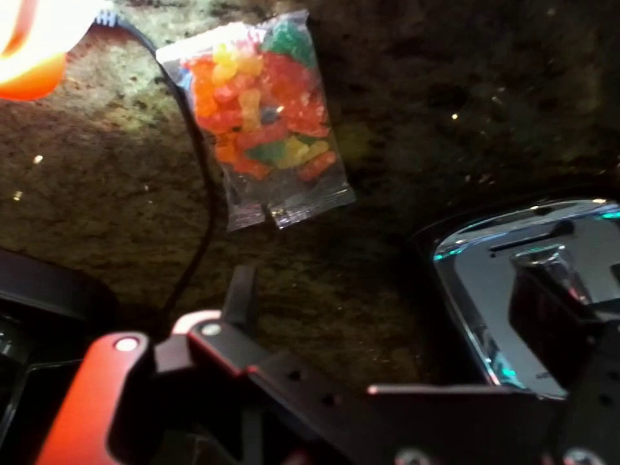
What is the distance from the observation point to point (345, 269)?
1.354 feet

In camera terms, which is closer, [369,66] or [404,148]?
[369,66]

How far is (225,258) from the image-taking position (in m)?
0.393

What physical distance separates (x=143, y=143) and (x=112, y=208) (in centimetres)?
6.5

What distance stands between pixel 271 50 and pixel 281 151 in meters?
0.066

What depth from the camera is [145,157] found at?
323 millimetres

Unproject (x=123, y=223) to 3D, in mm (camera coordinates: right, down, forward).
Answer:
(-143, -7, 360)

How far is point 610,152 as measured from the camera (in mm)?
352

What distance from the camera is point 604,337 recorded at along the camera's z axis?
115mm

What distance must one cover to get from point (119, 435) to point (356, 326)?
0.396m

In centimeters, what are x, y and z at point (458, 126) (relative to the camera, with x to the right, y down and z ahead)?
(10.0, -7.2, 32.7)

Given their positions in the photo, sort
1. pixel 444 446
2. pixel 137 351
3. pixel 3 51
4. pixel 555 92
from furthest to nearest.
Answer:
pixel 555 92, pixel 3 51, pixel 137 351, pixel 444 446

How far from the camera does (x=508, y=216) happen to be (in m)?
0.329

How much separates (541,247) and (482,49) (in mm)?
131

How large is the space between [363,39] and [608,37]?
5.89 inches

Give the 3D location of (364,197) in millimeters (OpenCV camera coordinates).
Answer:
(41, -27, 362)

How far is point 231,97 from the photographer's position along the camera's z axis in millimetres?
272

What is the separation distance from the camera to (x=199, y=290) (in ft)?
1.364

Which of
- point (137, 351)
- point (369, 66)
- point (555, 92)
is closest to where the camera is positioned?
point (137, 351)

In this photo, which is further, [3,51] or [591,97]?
[591,97]

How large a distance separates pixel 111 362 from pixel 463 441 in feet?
0.234

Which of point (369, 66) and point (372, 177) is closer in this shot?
point (369, 66)

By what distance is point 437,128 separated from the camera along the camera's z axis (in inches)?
12.88
